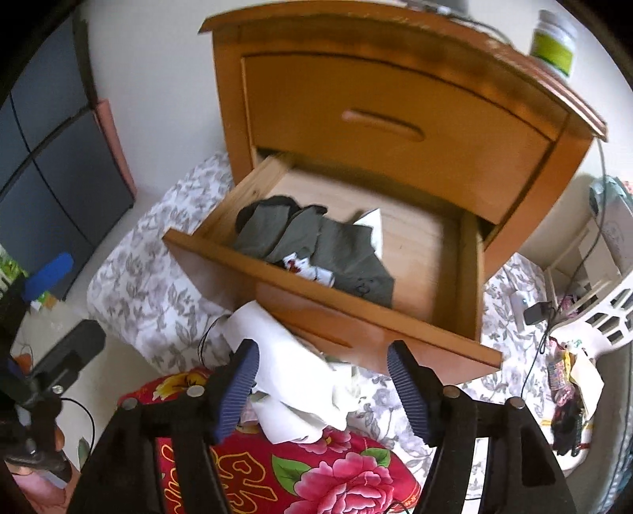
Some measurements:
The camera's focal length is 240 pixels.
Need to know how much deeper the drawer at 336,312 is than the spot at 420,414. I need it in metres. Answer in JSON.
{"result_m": 0.128}
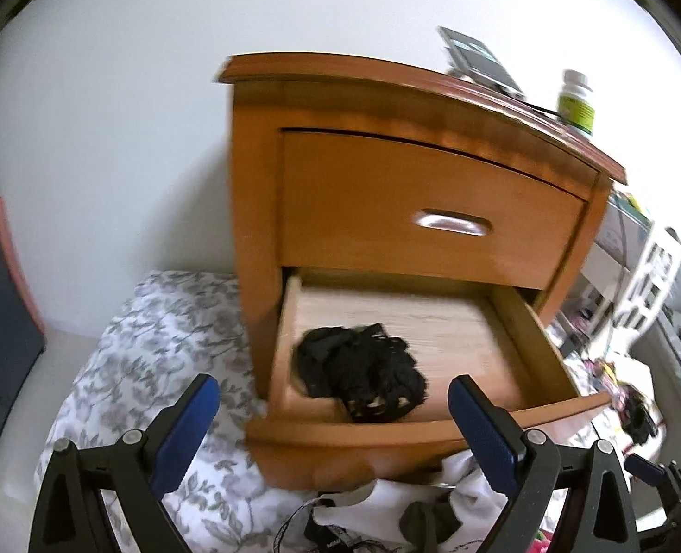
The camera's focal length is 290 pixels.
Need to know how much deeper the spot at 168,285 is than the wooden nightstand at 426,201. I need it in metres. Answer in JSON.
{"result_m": 0.393}
